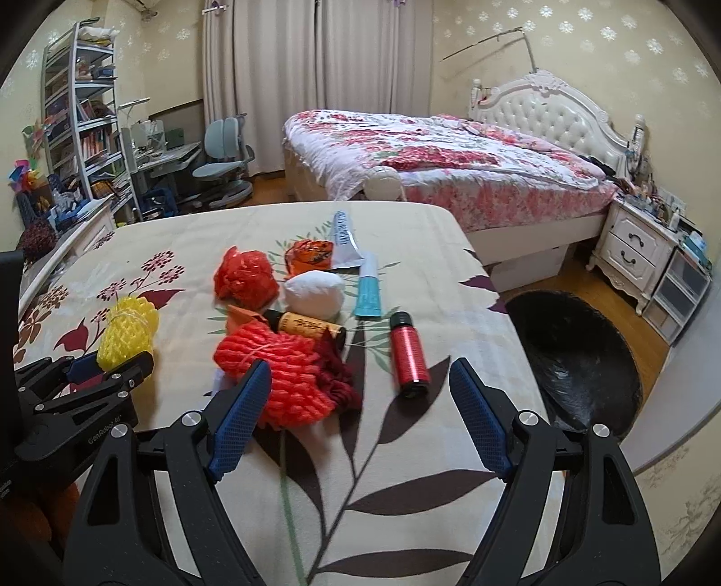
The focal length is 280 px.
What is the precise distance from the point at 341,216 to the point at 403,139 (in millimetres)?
842

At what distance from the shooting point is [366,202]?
46.3 cm

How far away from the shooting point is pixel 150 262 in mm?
329

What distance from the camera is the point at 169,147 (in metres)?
2.05

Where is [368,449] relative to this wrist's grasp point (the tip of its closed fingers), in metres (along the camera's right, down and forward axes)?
(0.003, 0.064, 0.028)

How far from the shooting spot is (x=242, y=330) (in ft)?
0.53

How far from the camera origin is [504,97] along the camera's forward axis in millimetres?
1943

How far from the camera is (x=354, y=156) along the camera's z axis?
0.73 m

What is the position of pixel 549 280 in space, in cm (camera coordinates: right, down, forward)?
(108.7, -6.3, 134.3)

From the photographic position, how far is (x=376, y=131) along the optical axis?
1144 millimetres

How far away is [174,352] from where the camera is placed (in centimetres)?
20.7

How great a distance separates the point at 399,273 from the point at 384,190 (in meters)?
0.40

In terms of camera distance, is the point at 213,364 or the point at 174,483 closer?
the point at 174,483

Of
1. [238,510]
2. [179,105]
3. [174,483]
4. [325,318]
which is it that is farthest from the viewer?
[179,105]

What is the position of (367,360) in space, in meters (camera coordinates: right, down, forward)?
(0.005, 0.054, 0.213)

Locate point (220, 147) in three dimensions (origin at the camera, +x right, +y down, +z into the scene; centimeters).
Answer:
(-128.0, -130.0, 204.8)

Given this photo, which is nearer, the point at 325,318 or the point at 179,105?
the point at 325,318

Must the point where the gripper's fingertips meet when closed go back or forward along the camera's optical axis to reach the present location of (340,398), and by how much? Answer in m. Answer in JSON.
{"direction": "forward", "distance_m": 0.035}

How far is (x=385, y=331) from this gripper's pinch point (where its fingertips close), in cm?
10.9

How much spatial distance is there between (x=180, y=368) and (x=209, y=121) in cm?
285.2

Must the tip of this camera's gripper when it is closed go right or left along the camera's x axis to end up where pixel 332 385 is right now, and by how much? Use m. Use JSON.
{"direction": "left", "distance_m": 0.020}

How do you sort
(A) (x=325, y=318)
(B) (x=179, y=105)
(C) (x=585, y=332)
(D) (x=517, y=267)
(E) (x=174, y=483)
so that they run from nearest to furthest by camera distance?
(E) (x=174, y=483) < (A) (x=325, y=318) < (C) (x=585, y=332) < (D) (x=517, y=267) < (B) (x=179, y=105)

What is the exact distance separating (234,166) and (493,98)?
2564 mm

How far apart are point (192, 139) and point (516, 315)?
309.2 cm

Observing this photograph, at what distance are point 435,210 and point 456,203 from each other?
15.03 inches

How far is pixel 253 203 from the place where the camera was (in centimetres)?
218.7

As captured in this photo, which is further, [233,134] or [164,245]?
[233,134]
